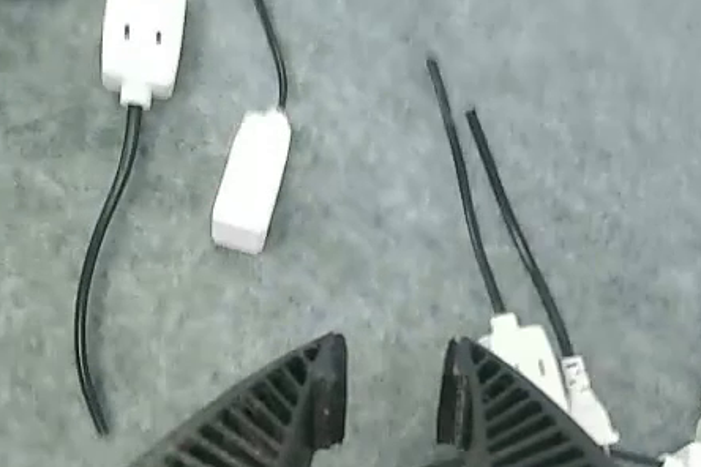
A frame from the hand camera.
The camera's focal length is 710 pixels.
Operator: Suppose the corded plug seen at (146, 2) is to be moved into the white adapter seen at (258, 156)'s column of the photo. Is the needed shift toward the right?
A. no B. yes
Robot: B
Operator: If I pad the canvas so the corded plug ends up centred, which side needs the extra padding, left or right?
A. left B. right
Robot: A
